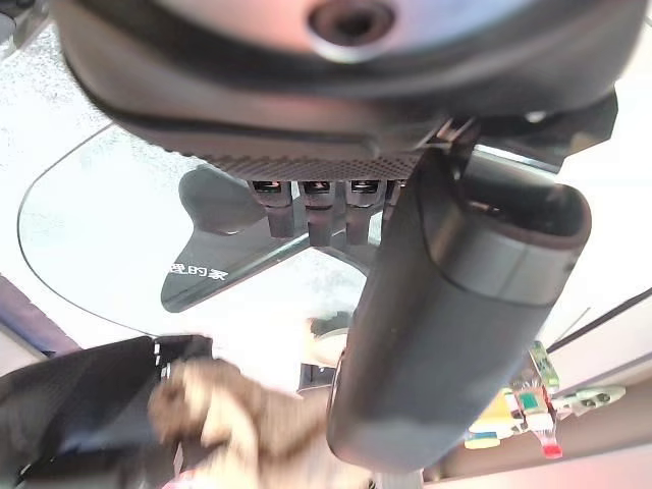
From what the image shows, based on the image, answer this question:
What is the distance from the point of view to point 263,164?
0.295 ft

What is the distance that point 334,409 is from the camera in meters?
0.120

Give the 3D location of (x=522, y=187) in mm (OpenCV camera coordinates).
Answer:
(35, -14, 60)

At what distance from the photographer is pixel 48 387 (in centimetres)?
22.5

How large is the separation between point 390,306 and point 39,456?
295 millimetres

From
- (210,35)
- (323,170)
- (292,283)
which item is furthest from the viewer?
(292,283)

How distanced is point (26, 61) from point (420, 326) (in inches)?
34.82

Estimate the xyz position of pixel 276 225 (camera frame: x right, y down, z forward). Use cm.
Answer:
(-3.3, -1.7, 15.8)

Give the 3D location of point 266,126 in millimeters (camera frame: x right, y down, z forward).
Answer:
(-13, -23, 53)

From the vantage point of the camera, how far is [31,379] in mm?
221

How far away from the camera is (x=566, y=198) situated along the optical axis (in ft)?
0.203

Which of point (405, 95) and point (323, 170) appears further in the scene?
point (323, 170)

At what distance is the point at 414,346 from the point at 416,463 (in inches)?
2.53

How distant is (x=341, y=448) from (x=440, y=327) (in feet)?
0.268

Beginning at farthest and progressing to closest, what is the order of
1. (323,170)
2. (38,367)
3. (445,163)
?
(38,367) > (323,170) > (445,163)

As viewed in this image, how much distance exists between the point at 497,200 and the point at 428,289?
23mm

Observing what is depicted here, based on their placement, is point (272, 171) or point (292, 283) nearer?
point (272, 171)

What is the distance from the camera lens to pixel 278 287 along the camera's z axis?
0.573m

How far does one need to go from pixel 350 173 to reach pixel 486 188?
0.125 feet

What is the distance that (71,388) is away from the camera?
23.3 cm

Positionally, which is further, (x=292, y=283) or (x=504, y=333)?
(x=292, y=283)

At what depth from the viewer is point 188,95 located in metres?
0.049

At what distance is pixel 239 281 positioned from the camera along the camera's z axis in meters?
0.545
